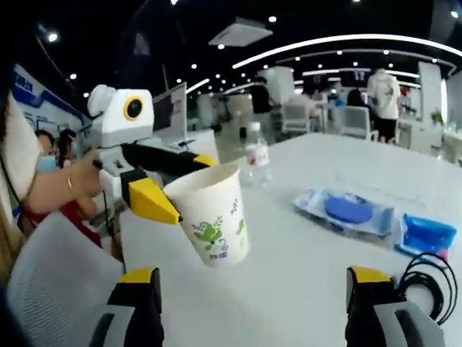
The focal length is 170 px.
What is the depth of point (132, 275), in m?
0.079
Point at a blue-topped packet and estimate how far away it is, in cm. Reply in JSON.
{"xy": [377, 224], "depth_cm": 26.3}
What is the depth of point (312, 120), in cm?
285.0
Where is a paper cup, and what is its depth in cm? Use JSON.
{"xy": [205, 196], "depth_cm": 11.5}
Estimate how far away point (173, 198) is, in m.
0.114
